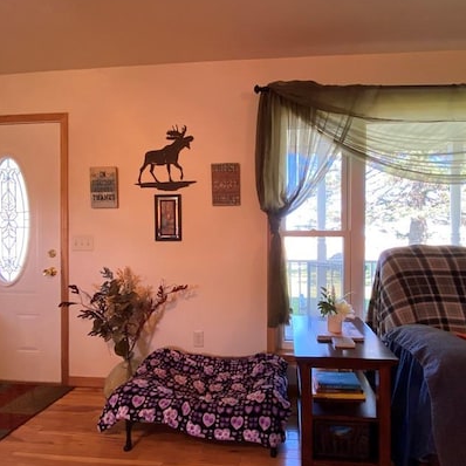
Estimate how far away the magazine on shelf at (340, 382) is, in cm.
143.1
